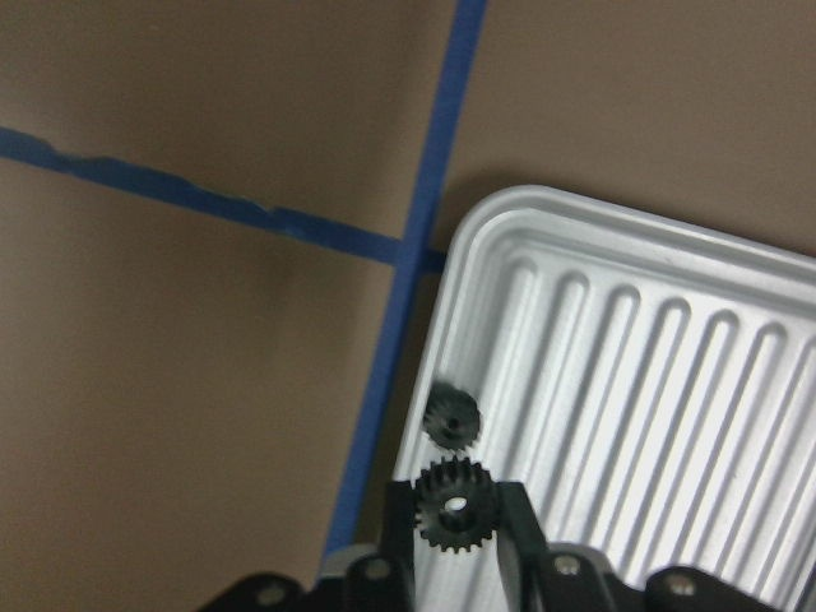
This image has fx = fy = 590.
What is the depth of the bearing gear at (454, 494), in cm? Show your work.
Physical size ≈ 2.0 cm
Edges: (451, 461), (461, 547)
Apparent size = √((461 − 451)² + (547 − 461)²) = 87 px
Depth = focal length × physical size / apparent size = 590 × 2.0 / 87 = 13.6 cm
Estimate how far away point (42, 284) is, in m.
0.224
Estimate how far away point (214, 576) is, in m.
0.250
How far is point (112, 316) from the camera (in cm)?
22.6
